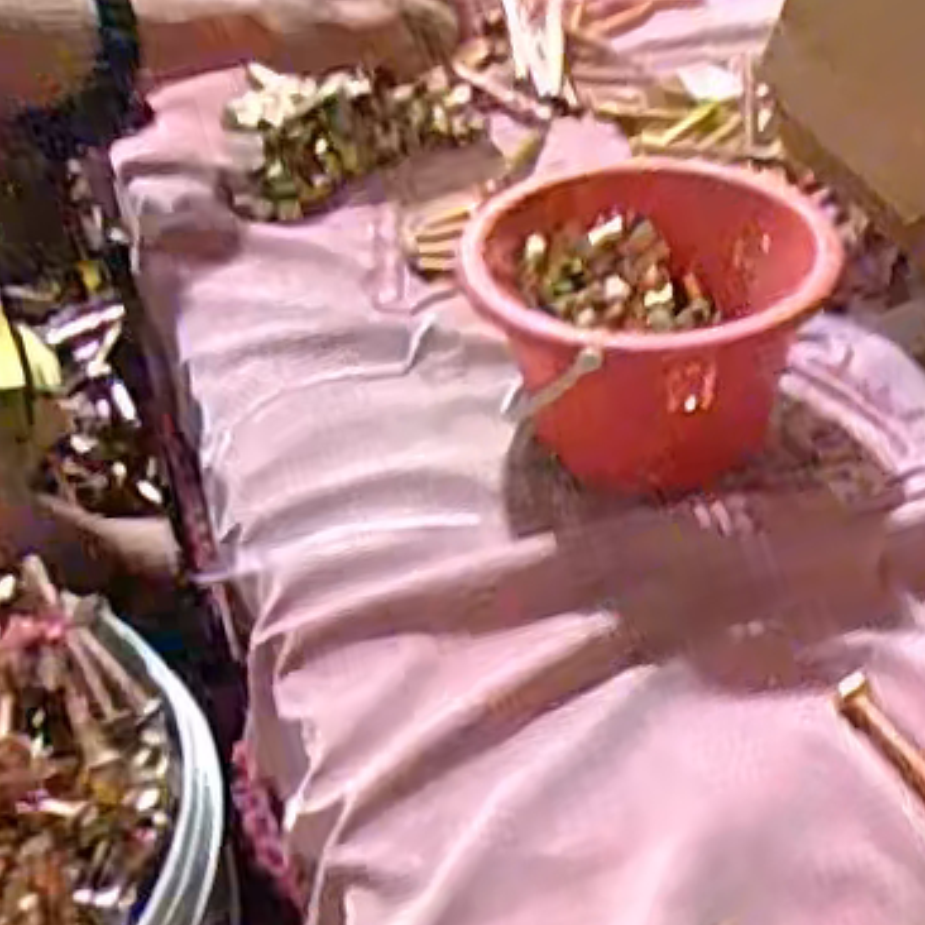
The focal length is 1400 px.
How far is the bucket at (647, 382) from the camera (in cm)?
68.8
